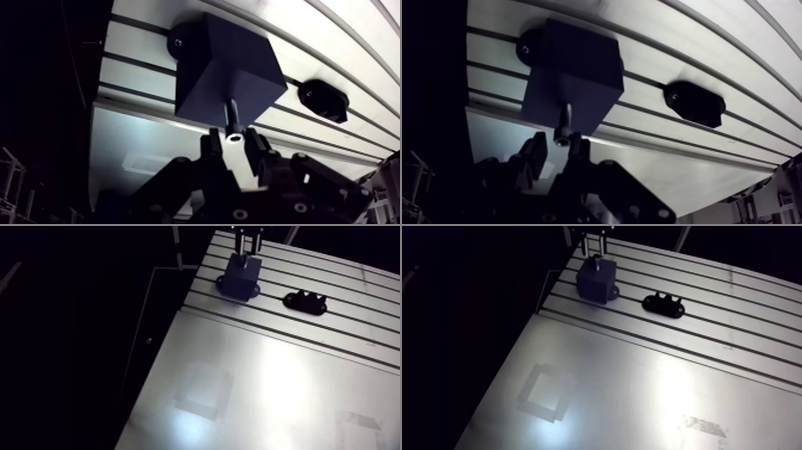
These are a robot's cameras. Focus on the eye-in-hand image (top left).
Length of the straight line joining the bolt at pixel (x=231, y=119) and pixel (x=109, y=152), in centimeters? About 29.0 cm.
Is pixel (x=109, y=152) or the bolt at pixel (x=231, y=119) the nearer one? The bolt at pixel (x=231, y=119).
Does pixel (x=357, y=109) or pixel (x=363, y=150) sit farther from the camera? Pixel (x=363, y=150).
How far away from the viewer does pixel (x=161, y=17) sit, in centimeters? About 20.3 cm.
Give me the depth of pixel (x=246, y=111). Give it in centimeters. About 20.7 cm.
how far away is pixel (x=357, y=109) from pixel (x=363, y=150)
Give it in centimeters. About 22.9 cm.
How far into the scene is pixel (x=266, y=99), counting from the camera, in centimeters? About 19.4 cm.
